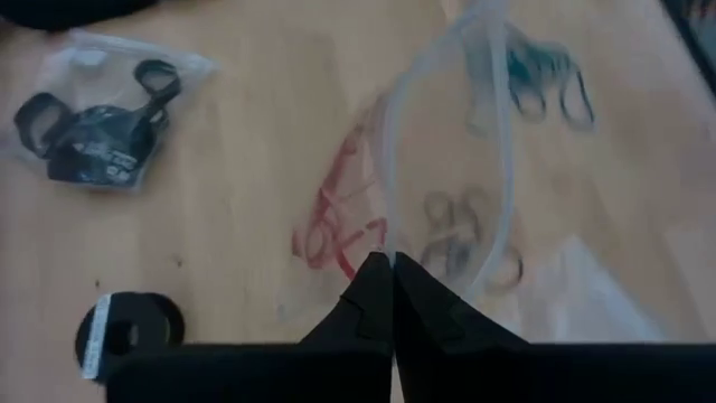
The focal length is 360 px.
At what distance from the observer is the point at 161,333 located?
273 mm

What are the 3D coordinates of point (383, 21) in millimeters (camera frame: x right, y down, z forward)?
(25, -198, 391)

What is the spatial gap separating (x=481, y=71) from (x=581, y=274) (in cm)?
22.3

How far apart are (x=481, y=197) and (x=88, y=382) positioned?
372 mm

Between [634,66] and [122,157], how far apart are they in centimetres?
51.6

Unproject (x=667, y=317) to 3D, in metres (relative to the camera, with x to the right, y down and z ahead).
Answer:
(0.270, 0.099, 0.315)

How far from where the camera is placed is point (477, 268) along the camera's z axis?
12.79 inches

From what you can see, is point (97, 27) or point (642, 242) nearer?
point (642, 242)

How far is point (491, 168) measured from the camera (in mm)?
352

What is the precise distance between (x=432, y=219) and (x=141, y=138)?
0.274 m

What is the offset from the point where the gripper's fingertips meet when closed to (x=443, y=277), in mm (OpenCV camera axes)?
(64, 45, 212)

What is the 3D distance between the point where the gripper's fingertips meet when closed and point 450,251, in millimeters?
233

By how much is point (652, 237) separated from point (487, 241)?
157 mm

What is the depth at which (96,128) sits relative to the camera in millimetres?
312

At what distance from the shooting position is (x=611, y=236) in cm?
33.4

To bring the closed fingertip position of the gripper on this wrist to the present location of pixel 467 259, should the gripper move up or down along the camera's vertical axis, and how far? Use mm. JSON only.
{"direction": "down", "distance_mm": 30}

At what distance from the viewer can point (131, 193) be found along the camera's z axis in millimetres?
333

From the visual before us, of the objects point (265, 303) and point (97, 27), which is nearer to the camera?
point (265, 303)

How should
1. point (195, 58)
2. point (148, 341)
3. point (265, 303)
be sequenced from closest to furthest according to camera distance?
point (148, 341)
point (265, 303)
point (195, 58)

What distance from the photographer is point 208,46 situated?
1.237ft

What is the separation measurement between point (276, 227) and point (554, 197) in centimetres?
26.2

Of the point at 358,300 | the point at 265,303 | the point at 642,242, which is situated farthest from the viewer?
the point at 642,242

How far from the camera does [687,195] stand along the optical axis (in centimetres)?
34.6

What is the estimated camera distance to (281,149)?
1.144 ft

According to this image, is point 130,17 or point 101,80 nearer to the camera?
point 101,80

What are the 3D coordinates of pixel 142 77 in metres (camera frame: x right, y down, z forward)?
(-0.214, -0.125, 0.352)

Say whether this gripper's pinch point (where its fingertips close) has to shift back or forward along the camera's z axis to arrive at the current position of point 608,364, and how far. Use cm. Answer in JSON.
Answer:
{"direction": "back", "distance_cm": 7.4}
